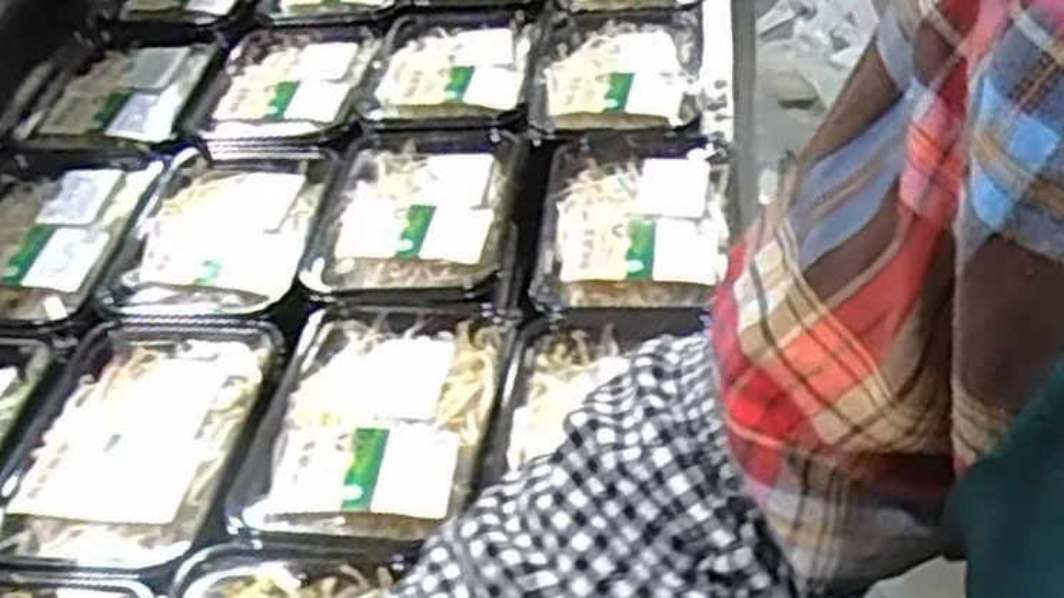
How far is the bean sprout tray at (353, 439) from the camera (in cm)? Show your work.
Opposite edges: (229, 526), (514, 321)
Actual size ≈ 19.0 cm
Apparent size = sqrt((514 - 229)^2 + (526 - 321)^2) = 351 px
Focal length ≈ 1130 px
Distance = focal length * actual size / apparent size = 1130 * 19.0 / 351 = 61.2 cm
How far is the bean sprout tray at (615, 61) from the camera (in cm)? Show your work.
Opposite edges: (533, 66), (701, 66)
Actual size ≈ 12.8 cm
Apparent size = 701 - 533 = 168 px
Distance = focal length * actual size / apparent size = 1130 * 12.8 / 168 = 86.1 cm
